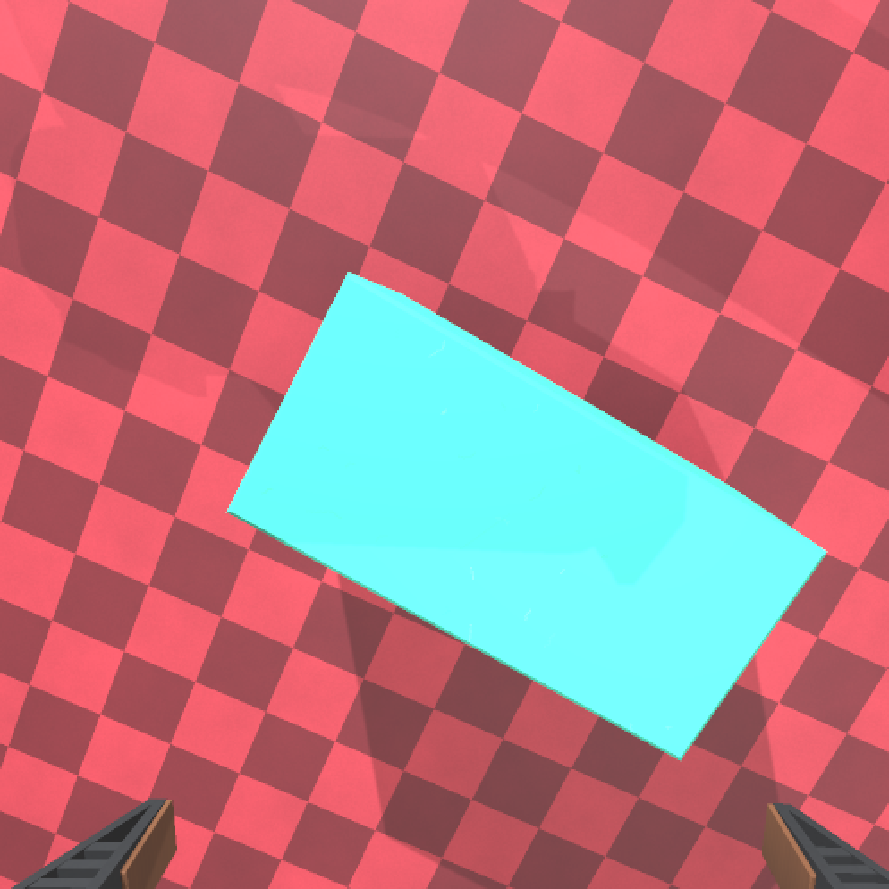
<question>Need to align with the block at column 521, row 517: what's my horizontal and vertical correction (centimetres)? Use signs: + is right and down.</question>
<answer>(1.1, -3.4)</answer>
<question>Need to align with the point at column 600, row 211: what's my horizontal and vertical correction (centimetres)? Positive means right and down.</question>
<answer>(4.0, -11.2)</answer>
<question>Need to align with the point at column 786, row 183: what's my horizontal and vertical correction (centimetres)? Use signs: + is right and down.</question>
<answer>(9.8, -12.0)</answer>
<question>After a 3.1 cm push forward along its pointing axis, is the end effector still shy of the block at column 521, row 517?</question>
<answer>yes</answer>
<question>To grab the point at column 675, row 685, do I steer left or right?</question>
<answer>right</answer>
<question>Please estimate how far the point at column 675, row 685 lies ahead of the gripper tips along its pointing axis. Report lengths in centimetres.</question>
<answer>6.2</answer>
